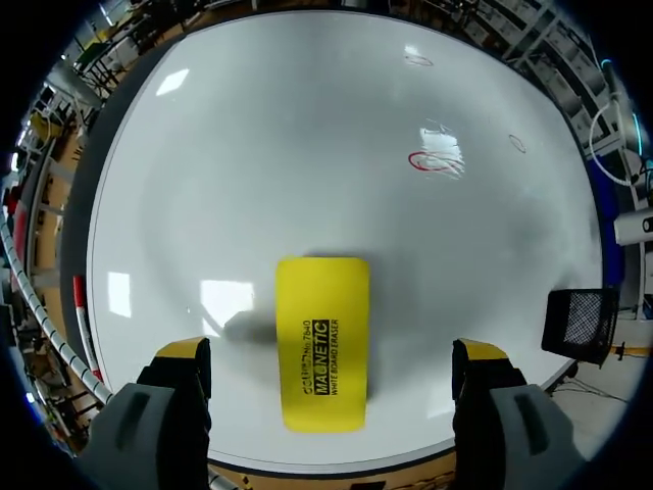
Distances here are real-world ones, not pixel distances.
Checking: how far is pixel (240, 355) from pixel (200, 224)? about 9.6 centimeters
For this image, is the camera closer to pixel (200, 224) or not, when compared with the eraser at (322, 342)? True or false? false
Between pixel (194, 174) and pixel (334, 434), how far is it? about 22.9 centimeters
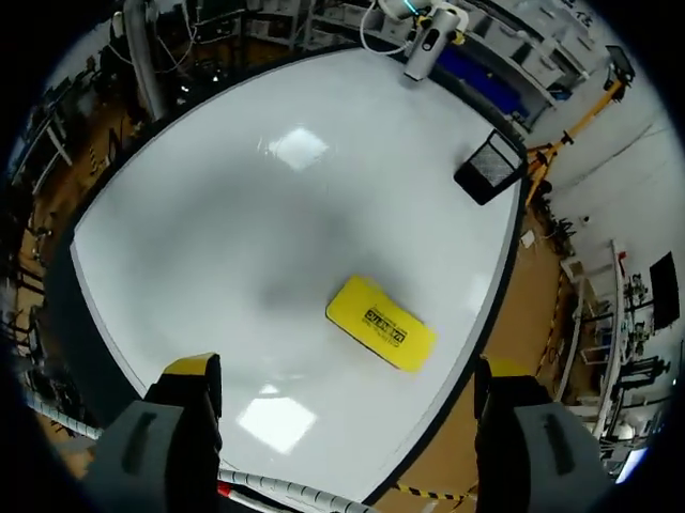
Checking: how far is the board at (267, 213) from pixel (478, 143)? about 46.1 centimeters
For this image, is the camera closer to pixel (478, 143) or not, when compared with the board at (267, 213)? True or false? false
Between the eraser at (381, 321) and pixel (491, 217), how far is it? about 27.5 centimeters
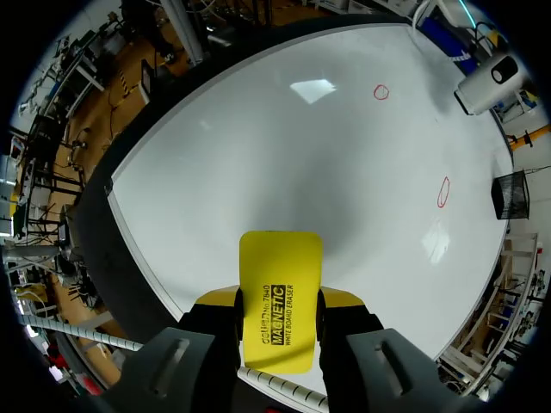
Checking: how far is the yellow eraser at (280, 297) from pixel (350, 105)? about 20.9 centimeters
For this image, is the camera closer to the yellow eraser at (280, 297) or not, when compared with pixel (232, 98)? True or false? true
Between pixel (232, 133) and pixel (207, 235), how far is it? about 10.7 centimeters
